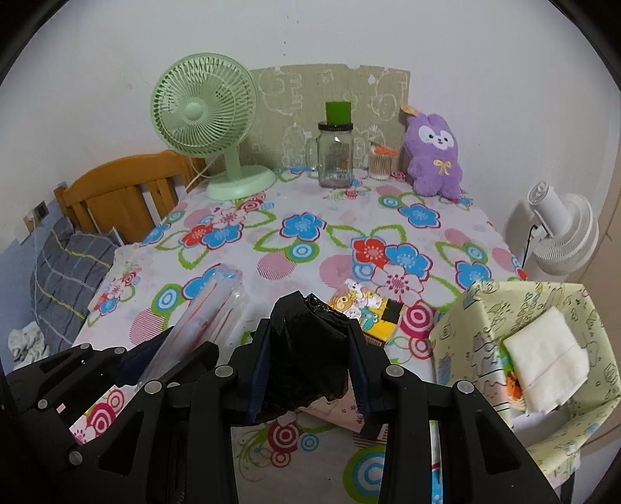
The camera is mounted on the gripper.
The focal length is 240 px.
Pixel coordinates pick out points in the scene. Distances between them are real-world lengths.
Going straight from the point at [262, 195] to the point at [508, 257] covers 0.501 m.
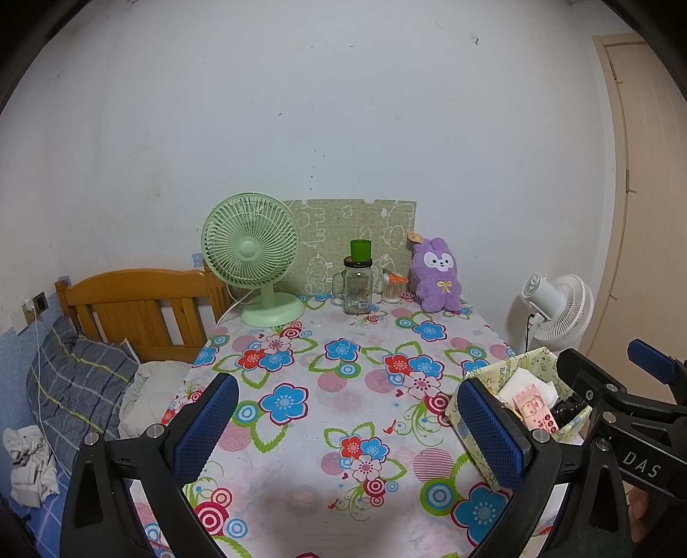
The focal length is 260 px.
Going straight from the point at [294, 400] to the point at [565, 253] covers 1.141 m.
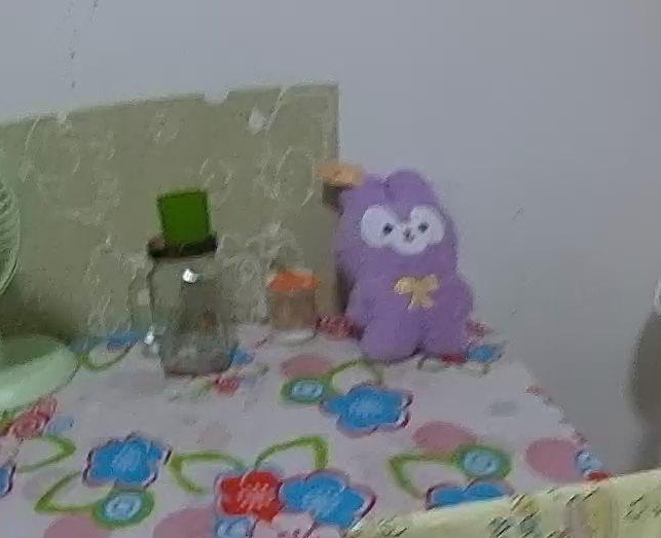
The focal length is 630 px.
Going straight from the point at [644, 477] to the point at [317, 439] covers 0.291 m.
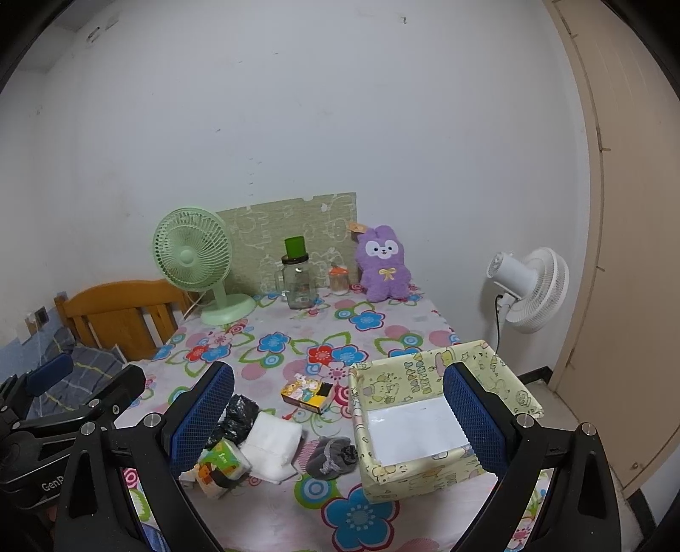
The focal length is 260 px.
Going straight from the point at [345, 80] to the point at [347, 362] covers 0.759 m.
